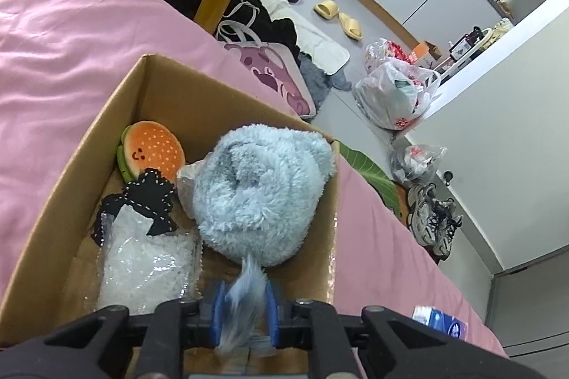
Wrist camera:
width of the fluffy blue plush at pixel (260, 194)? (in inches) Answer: Approximately 2.9 inches.
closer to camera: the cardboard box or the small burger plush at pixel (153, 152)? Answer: The cardboard box.
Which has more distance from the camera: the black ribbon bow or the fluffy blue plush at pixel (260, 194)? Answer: The black ribbon bow.
